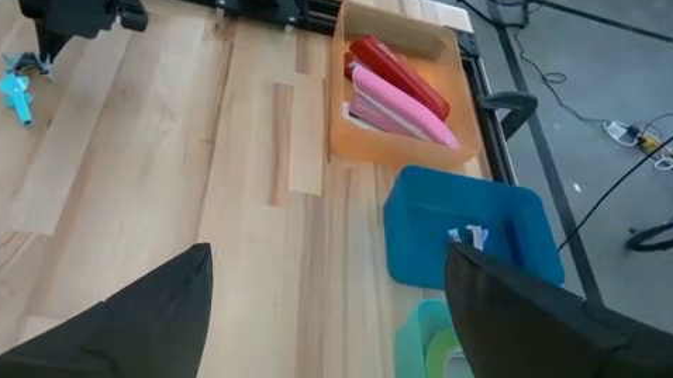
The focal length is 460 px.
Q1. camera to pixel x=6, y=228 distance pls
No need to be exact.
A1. About 16 in

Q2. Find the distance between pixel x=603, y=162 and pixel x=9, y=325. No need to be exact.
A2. About 96 in

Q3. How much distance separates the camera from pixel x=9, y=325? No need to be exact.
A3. About 14 in

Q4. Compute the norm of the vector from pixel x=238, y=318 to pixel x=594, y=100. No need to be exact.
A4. About 104 in

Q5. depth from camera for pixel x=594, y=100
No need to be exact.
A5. About 101 in

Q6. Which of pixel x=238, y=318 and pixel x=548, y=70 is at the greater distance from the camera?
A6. Pixel x=548, y=70

